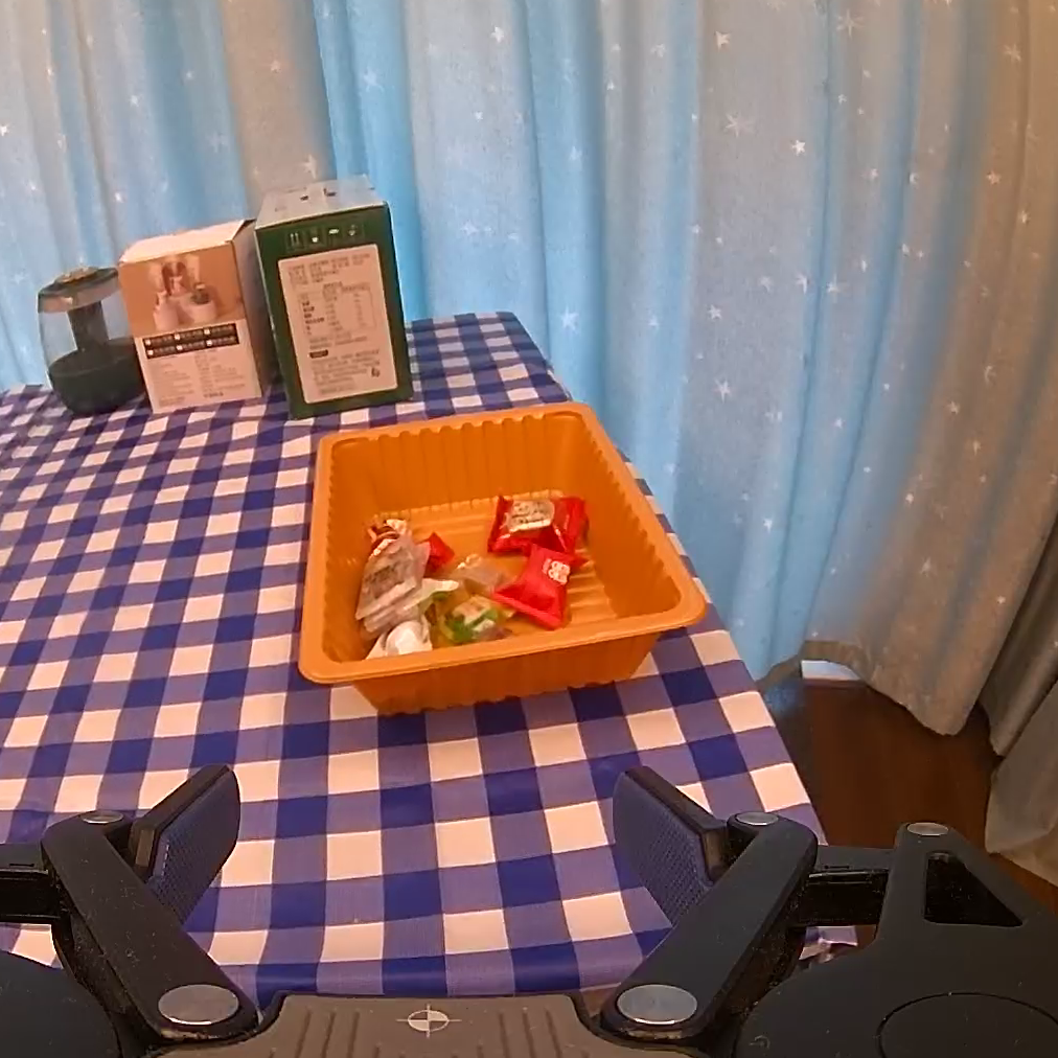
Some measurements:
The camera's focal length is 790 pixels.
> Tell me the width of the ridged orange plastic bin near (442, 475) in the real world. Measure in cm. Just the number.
21.4
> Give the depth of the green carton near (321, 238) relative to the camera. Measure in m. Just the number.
0.657
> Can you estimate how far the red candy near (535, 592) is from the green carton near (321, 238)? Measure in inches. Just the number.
15.6
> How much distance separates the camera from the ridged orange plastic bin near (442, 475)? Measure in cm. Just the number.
60.2
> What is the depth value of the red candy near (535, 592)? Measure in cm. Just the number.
48.9
